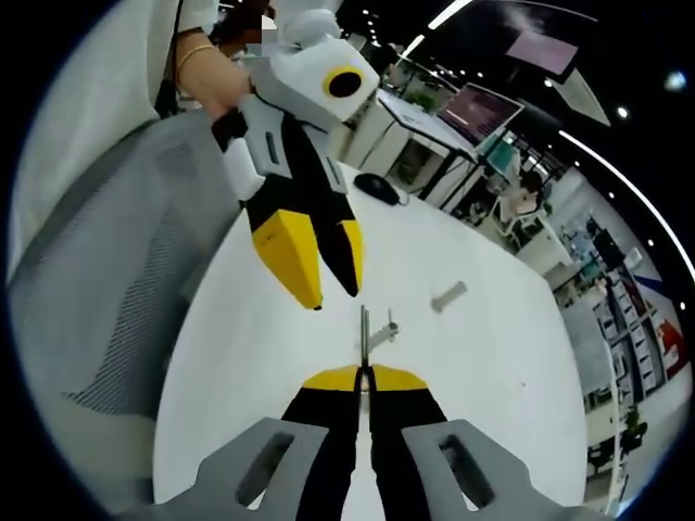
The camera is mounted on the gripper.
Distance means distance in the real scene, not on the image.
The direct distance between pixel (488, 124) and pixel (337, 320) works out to 68 centimeters.
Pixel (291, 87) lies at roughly 10 centimeters from the camera.
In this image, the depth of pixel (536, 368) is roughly 40 centimeters.
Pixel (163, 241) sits 19 centimeters from the camera.
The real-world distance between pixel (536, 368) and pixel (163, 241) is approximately 75 centimeters.
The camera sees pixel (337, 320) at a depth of 27 centimeters.
